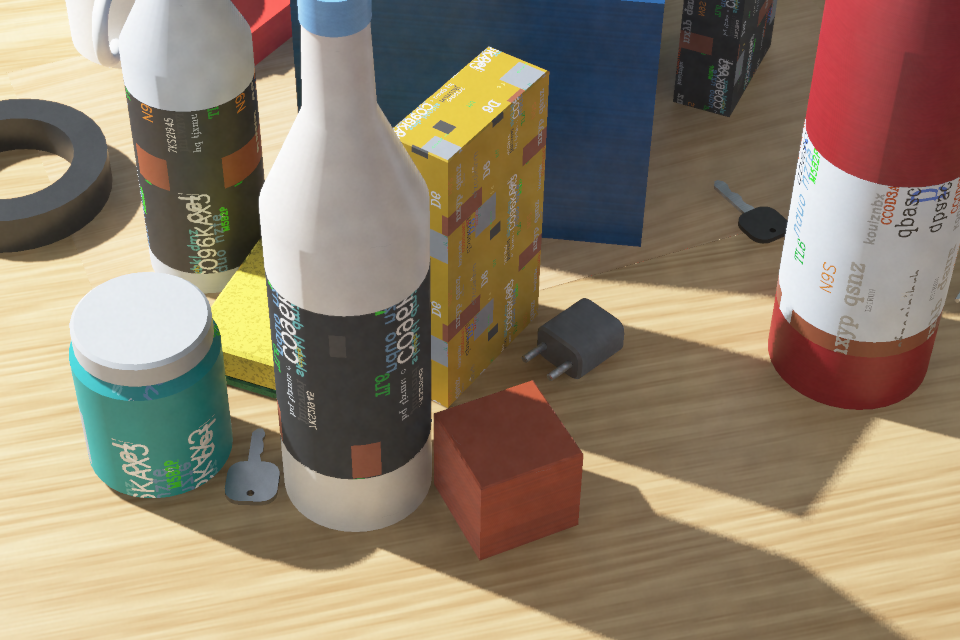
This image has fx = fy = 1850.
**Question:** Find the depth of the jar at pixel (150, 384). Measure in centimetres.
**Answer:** Estimated at 88.2 centimetres.

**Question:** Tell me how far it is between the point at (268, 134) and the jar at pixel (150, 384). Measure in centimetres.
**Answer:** Looks like 31.2 centimetres.

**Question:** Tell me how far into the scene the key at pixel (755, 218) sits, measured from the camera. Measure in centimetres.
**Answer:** It's roughly 109.8 centimetres from the lens.

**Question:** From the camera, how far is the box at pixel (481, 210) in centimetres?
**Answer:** I'd say 92.3 centimetres.

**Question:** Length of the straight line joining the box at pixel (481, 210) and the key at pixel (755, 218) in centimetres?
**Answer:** approx 23.9 centimetres

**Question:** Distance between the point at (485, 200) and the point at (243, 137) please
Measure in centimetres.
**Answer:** About 15.2 centimetres, straight-line.

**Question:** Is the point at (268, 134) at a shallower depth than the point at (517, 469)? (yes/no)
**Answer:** No.

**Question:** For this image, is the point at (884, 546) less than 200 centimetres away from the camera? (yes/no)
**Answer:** Yes.

